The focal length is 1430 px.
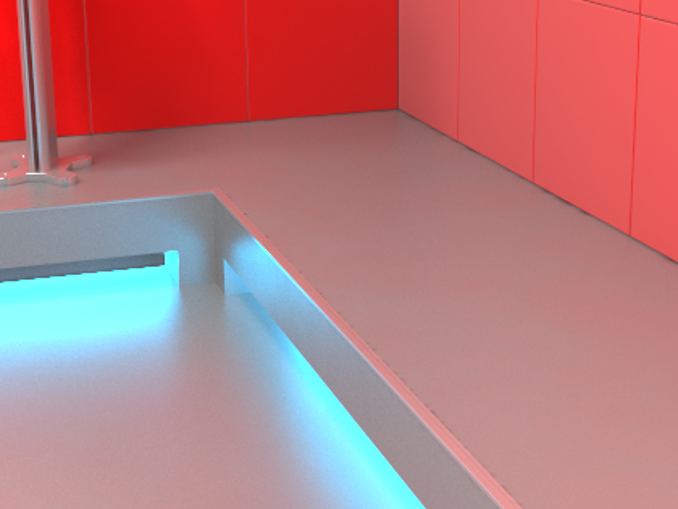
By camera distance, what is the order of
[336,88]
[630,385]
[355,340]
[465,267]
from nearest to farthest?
[630,385], [355,340], [465,267], [336,88]

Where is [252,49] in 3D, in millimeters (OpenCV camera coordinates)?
(-270, -640, 4442)

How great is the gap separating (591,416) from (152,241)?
163cm

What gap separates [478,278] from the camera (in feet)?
9.91

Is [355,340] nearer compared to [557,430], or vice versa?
[557,430]

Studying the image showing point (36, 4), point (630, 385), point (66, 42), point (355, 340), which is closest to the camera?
point (630, 385)

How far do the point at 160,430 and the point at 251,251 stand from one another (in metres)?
0.61

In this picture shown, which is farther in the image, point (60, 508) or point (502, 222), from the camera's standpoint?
point (502, 222)

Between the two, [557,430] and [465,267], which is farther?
[465,267]

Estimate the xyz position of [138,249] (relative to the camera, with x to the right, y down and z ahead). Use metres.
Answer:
(-0.52, -0.01, 3.68)

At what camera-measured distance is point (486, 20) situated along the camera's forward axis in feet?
12.8

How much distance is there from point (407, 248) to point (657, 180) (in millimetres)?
557

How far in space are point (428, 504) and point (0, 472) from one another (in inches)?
34.1

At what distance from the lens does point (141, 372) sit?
3191mm

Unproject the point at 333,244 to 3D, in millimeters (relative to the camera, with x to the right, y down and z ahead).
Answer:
(-14, -22, 3256)

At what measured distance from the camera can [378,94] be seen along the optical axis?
4.61 metres

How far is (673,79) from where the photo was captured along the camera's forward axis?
3040 millimetres

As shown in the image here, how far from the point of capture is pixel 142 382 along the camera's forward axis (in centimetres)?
314

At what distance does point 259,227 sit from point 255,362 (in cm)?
34

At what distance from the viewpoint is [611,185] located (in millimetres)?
3347

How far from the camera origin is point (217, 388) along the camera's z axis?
310 cm

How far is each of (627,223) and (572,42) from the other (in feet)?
1.54

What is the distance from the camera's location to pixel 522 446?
2251 millimetres
